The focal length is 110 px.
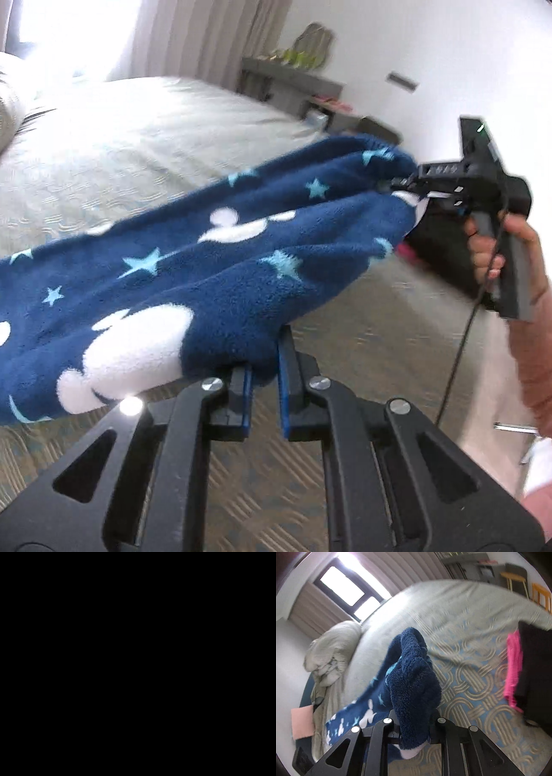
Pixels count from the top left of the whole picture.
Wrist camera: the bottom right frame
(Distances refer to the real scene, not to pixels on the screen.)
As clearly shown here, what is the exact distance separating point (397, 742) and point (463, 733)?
51mm

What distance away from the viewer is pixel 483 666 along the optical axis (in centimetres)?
19.5

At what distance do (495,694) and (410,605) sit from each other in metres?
0.676

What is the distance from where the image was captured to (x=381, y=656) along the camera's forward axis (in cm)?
47.0

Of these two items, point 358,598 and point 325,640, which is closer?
point 325,640

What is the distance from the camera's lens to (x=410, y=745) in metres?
0.067

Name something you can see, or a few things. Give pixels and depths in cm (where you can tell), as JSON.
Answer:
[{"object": "folded pink garment", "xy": [514, 673]}, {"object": "pants", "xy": [414, 681], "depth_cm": 8.0}, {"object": "bed cover", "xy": [474, 681], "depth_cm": 19.5}]

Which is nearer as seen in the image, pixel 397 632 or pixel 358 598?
pixel 397 632

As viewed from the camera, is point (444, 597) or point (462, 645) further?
point (444, 597)

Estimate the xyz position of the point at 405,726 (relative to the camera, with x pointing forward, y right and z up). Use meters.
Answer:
(0.070, -0.006, -0.040)

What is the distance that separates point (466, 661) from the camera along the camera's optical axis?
225mm

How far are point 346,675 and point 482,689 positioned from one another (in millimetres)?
783

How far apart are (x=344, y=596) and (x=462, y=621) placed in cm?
260.0

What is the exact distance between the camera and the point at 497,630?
0.660ft

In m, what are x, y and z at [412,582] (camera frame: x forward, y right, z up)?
(1.389, -0.017, 1.599)

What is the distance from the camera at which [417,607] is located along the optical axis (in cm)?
51.6

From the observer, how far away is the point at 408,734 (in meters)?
0.068

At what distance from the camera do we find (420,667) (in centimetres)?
8.3
